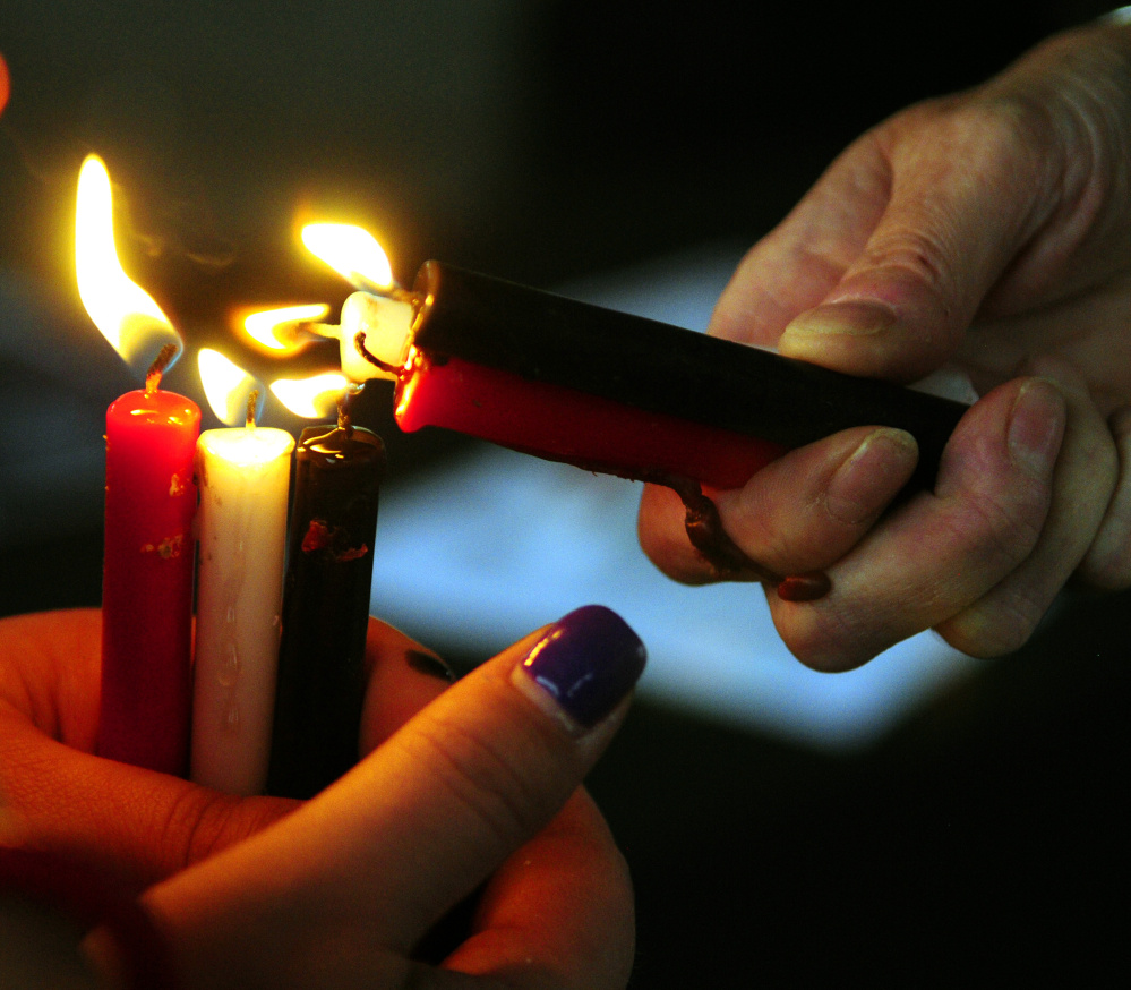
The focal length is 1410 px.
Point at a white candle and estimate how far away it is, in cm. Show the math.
Position in the image: (239, 602)
Opposite edges: (229, 792), (249, 425)
Span in pixels = sqrt((249 - 229)^2 + (792 - 425)^2) = 368 px
Real span ≈ 4.9 cm
Depth = focal length * real span / span in pixels = 1410 * 4.9 / 368 = 18.8 cm
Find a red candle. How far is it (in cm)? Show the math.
Position in the image: (148, 580)
Opposite edges: (145, 764), (159, 376)
Span in pixels = sqrt((159 - 145)^2 + (764 - 376)^2) = 388 px
Real span ≈ 5.1 cm
Depth = focal length * real span / span in pixels = 1410 * 5.1 / 388 = 18.5 cm
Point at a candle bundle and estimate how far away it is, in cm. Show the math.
Position in the image: (225, 560)
Opposite edges: (99, 161), (289, 786)
Span in pixels = sqrt((289 - 99)^2 + (786 - 161)^2) = 653 px
Real span ≈ 8.8 cm
Depth = focal length * real span / span in pixels = 1410 * 8.8 / 653 = 19.0 cm
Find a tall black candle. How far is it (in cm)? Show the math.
Position in the image: (325, 608)
Opposite edges: (305, 795), (345, 425)
Span in pixels = sqrt((345 - 305)^2 + (795 - 425)^2) = 372 px
Real span ≈ 5.1 cm
Depth = focal length * real span / span in pixels = 1410 * 5.1 / 372 = 19.3 cm
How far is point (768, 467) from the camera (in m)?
0.221
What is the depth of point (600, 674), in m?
0.175
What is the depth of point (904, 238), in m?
0.257
